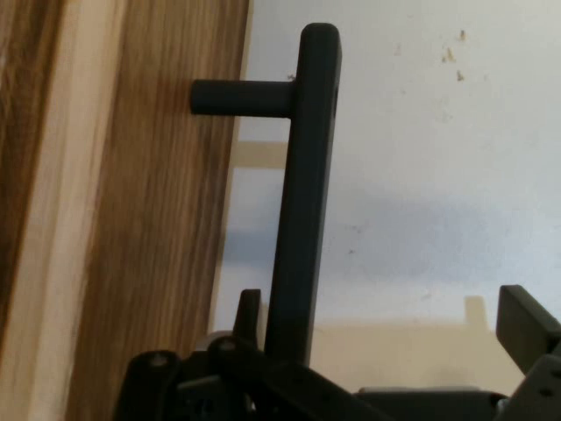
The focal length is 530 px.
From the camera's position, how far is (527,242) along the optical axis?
23.1cm

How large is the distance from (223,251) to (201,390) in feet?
0.480

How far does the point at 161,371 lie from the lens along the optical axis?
0.380 feet

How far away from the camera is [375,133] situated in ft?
0.835

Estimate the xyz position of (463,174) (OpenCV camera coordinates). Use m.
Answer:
(0.083, -0.016, 0.242)

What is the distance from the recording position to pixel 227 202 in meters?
0.267

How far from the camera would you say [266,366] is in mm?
114

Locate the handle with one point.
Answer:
(302, 202)

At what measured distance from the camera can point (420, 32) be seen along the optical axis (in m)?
0.258

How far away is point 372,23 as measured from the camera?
0.867ft

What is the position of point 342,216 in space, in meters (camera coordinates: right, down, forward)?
(0.029, 0.003, 0.252)

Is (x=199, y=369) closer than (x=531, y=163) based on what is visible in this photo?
Yes

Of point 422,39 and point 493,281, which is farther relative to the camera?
point 422,39

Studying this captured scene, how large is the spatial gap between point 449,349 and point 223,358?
0.464 ft

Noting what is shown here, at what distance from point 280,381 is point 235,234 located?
15.8 cm

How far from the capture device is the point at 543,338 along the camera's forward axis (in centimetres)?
13.7

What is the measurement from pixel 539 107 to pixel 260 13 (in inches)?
5.67

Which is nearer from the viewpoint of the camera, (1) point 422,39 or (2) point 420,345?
(2) point 420,345
